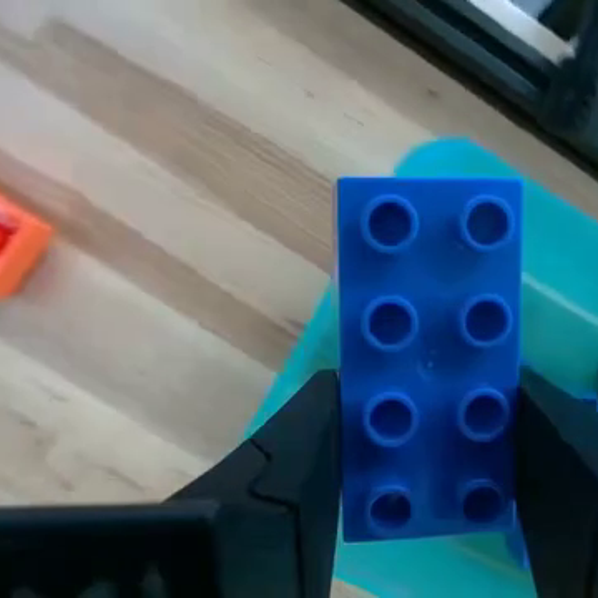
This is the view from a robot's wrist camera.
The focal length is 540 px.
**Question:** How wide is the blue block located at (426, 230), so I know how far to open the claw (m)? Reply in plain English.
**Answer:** 0.030 m

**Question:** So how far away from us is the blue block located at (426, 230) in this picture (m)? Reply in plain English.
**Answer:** 0.089 m.

